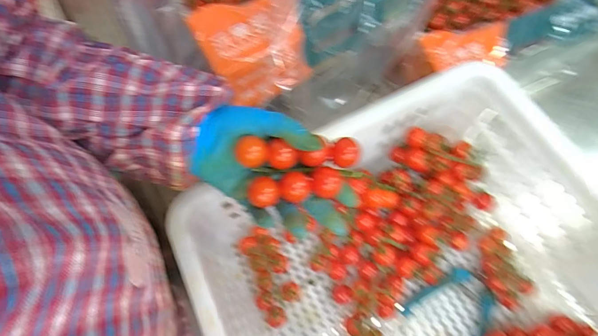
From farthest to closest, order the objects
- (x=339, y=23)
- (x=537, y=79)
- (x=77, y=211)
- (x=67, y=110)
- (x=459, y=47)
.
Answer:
(x=537, y=79), (x=459, y=47), (x=339, y=23), (x=67, y=110), (x=77, y=211)

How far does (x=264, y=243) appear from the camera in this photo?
0.460m

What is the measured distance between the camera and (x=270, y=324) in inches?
16.87

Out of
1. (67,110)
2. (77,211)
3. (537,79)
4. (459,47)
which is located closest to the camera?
(77,211)

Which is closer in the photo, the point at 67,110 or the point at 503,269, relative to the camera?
the point at 67,110

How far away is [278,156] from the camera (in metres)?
0.276

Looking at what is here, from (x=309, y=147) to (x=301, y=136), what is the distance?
0.011 metres

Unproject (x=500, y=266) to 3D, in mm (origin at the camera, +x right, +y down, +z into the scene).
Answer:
(256, 125, 436)

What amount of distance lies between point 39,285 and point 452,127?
477 millimetres

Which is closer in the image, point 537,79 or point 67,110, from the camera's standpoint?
point 67,110

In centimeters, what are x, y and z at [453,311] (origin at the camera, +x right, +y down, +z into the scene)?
(19.7, 18.3, 43.7)

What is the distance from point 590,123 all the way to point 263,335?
2.025 ft

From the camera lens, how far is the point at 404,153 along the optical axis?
45.5 centimetres

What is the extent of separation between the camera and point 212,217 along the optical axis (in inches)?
15.35

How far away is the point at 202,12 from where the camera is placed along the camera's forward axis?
14.36 inches

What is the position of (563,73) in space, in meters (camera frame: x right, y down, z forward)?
(0.434, -0.155, 0.564)

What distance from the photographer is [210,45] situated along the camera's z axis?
352 mm

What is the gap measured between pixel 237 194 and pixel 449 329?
0.329 meters

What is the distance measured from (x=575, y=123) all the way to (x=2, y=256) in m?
0.726

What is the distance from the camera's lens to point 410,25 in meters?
0.455

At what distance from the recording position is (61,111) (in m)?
0.260

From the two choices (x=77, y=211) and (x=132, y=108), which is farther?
(x=132, y=108)

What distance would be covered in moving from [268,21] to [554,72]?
49.3 centimetres
